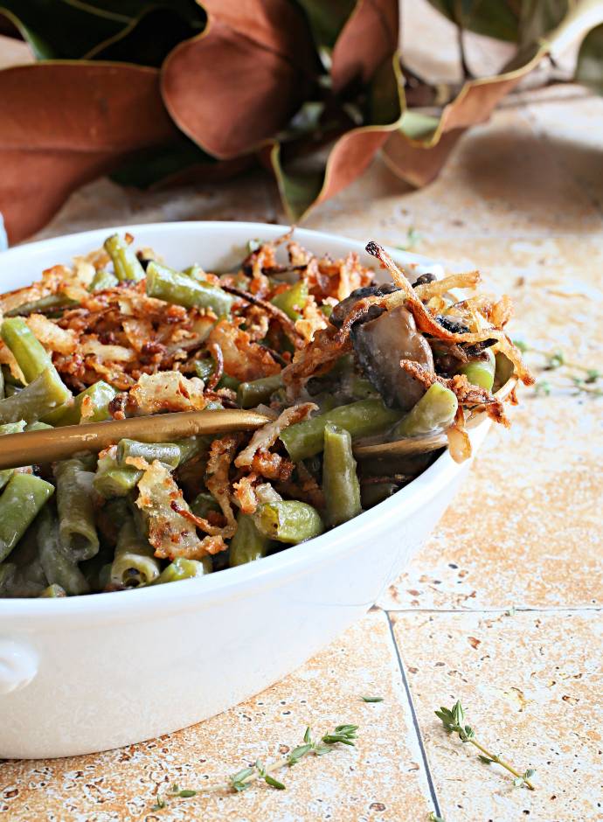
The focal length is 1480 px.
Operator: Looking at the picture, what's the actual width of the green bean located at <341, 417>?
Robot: 0.9cm
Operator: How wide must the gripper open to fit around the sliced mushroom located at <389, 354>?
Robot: 1.9cm
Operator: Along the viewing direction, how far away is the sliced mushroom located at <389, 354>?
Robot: 39.1cm
